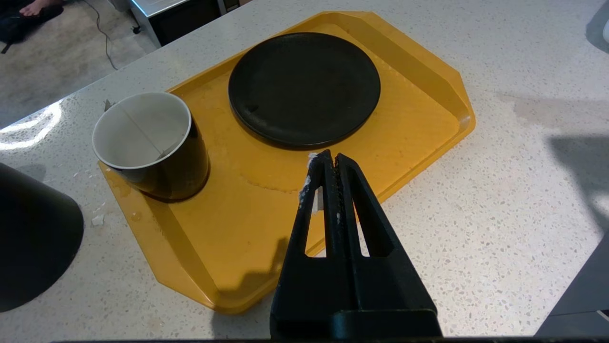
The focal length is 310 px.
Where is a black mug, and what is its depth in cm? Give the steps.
Location: (149, 144)
Edge pixels: (126, 98), (175, 200)
Size in the image = √((175 - 126)² + (200 - 98)²) = 113 px
Actual size ≈ 11.3 cm
Distance = focal length × actual size / size in the image = 310 × 11.3 / 113 = 31.0 cm
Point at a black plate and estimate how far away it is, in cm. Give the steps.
Location: (305, 82)
Edge pixels: (228, 90), (379, 90)
Size in the image = 379 - 228 = 151 px
Actual size ≈ 20.0 cm
Distance = focal length × actual size / size in the image = 310 × 20.0 / 151 = 41.1 cm
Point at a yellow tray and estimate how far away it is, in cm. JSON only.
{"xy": [212, 237], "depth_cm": 33.2}
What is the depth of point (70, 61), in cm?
160.7
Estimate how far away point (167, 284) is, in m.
0.285
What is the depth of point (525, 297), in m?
0.300
